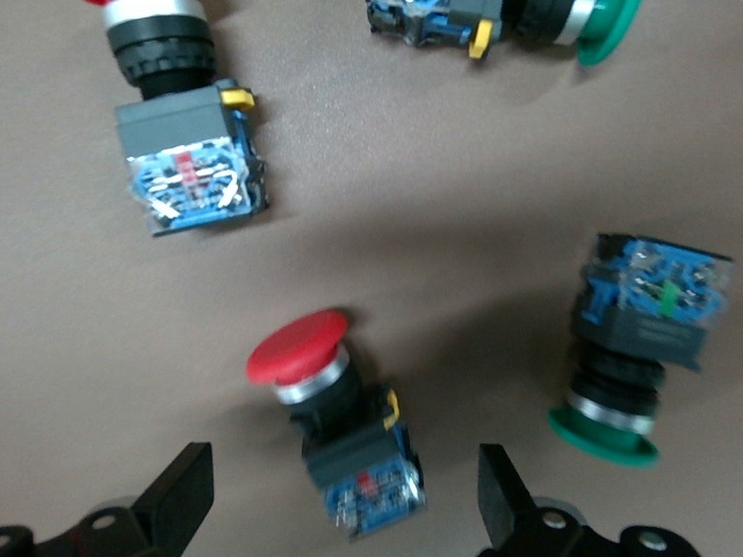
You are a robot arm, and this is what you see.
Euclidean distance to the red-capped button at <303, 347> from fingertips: 0.044 m
